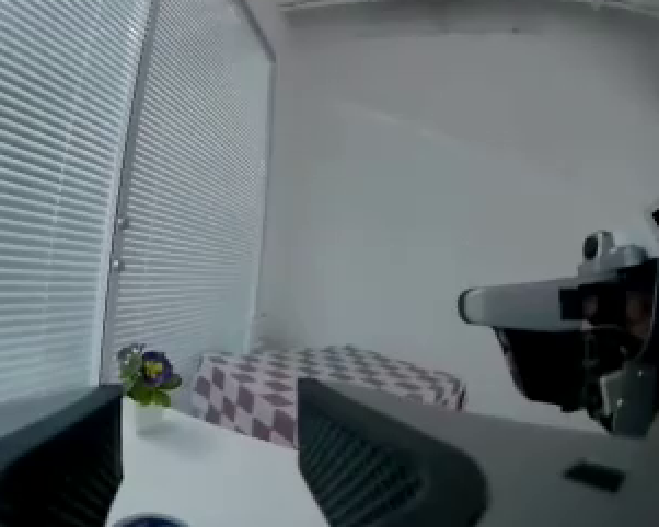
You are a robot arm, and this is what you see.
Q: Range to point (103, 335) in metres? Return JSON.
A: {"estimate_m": 0.606}
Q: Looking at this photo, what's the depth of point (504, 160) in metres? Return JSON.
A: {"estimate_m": 1.599}
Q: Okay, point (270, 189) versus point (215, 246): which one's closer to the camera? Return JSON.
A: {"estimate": "point (215, 246)"}
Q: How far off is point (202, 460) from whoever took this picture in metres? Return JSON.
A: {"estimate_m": 0.497}
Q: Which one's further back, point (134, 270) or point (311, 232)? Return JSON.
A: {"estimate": "point (311, 232)"}
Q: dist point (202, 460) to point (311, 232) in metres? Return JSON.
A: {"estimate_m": 1.273}
